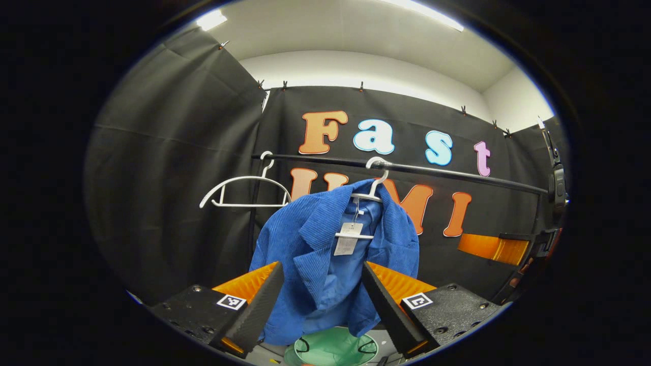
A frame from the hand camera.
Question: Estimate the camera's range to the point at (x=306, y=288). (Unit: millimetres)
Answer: 269 mm

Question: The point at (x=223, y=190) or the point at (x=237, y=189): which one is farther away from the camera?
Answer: The point at (x=237, y=189)

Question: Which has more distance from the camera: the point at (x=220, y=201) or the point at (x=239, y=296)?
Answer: The point at (x=220, y=201)

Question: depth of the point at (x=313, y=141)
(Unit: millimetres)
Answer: 930 mm

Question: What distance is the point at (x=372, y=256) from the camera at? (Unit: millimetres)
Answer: 326 mm

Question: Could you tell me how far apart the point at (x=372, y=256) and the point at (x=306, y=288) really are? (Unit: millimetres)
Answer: 165 mm

